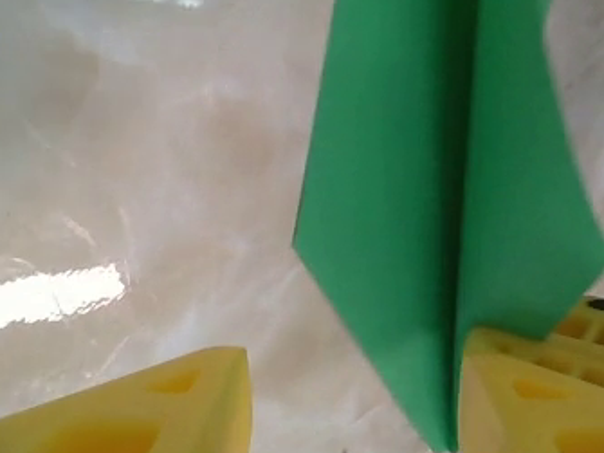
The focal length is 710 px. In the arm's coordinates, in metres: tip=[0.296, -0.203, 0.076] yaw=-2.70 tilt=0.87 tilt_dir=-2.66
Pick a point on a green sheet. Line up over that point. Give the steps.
Green sheet: pixel (448, 222)
Going straight down, the gripper lands at: (100, 220)
Error right in the image ≈ 0.106 m
Error up in the image ≈ -0.047 m
Image right, in the arm's axes = (cos(yaw), sin(yaw)) = (cos(-2.70), sin(-2.70)) = (-0.904, -0.427)
Image up, in the arm's axes = (-sin(yaw), cos(yaw)) = (0.427, -0.904)
Move = error right * image right + error up * image up = 0.106 * (-0.904, -0.427) + (-0.047) * (0.427, -0.904) = (-0.116, -0.003) m
Goal = tip + move = (0.296, -0.203) + (-0.116, -0.003) = (0.180, -0.206) m
Length of the move = sqrt((-0.116)^2 + (-0.003)^2) = 0.116 m
Already lined up (within 0.02 m)? 0.116 >= 0.02, so no
